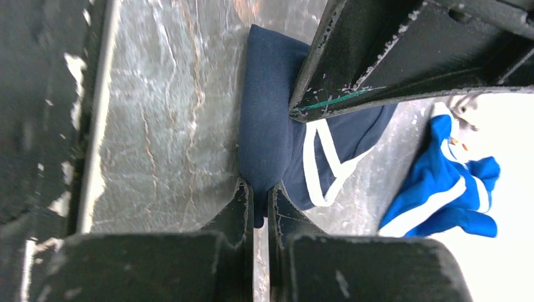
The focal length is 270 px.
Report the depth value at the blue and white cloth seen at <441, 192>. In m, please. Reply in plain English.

Its depth is about 0.336 m.

